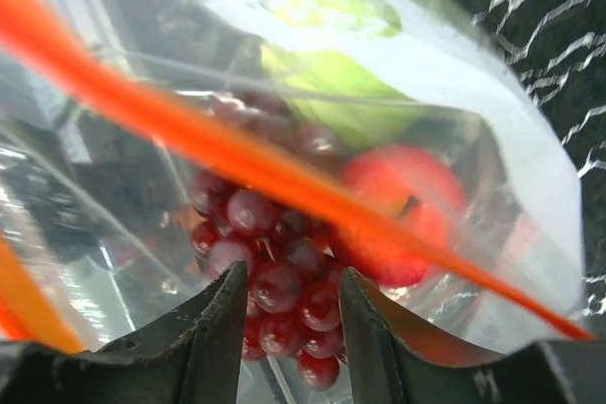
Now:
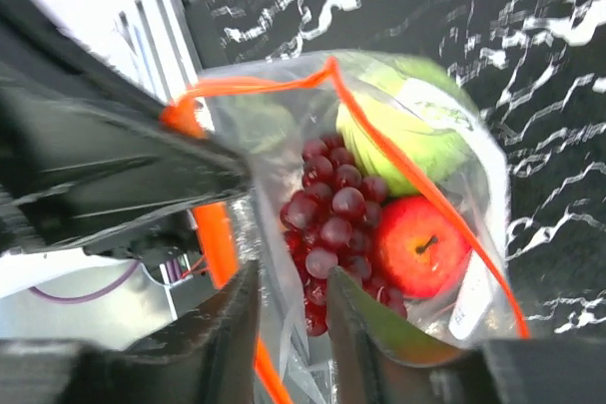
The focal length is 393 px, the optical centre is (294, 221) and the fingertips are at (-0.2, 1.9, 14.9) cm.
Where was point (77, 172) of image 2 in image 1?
out of view
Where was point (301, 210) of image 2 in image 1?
[202, 190]
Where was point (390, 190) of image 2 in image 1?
[342, 141]
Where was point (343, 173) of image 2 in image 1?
[263, 128]
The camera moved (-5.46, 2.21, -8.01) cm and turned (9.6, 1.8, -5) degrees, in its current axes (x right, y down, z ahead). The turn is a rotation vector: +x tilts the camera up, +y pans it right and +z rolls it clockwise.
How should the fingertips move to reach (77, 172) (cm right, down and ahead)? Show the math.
Same point in image 1: out of view, so can't triangulate
Depth by eye: about 13.5 cm
Right of the camera = (x - centre x) * depth / focal length = (77 - 294) * 13.5 / 393 = -7.5 cm
Down from the camera = (y - centre y) * depth / focal length = (172 - 221) * 13.5 / 393 = -1.7 cm
From the fingertips = (right, down, depth) - fingertips = (-7.5, -1.7, 13.5) - (-0.2, 1.9, 14.9) = (-7.3, -3.6, -1.4) cm
Between the fingers? no
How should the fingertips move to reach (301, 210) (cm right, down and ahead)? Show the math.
Same point in image 1: (202, 190)
Lens distortion: small
Corrected for the turn = (202, 190) rotated by (-9.6, -1.8, 5) degrees = (189, 247)
Disparity in x = 189 - 301 = -112 px
Pixels from centre = 189 - 294 = -105 px
Depth = (focal length * move right - pixels from centre * move ahead) / disparity = (393 * (-5.46) - (-105) * (-8.01)) / (-112) = (-2145.78 - 841.05) / (-112) = -2986.83 / (-112) = 26.7 cm
Right of the camera = (x - centre x) * depth / focal length = (301 - 294) * 26.7 / 393 = 0.5 cm
Down from the camera = (y - centre y) * depth / focal length = (210 - 221) * 26.7 / 393 = -0.7 cm
From the fingertips = (right, down, depth) - fingertips = (0.5, -0.7, 26.7) - (-0.2, 1.9, 14.9) = (0.7, -2.6, 11.8) cm
Between the fingers? no
